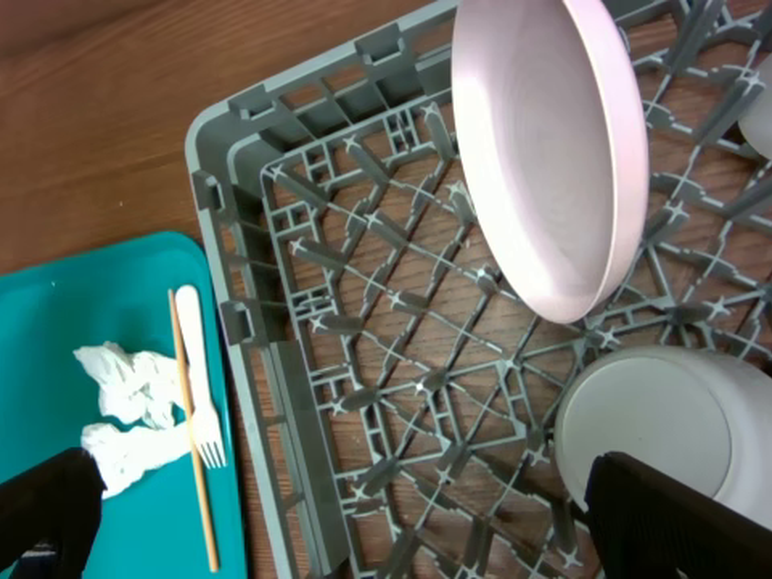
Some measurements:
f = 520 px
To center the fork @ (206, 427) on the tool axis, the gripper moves 4.6 inches left and 8.6 inches down.
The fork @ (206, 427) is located 14.6 inches from the end effector's fingertips.
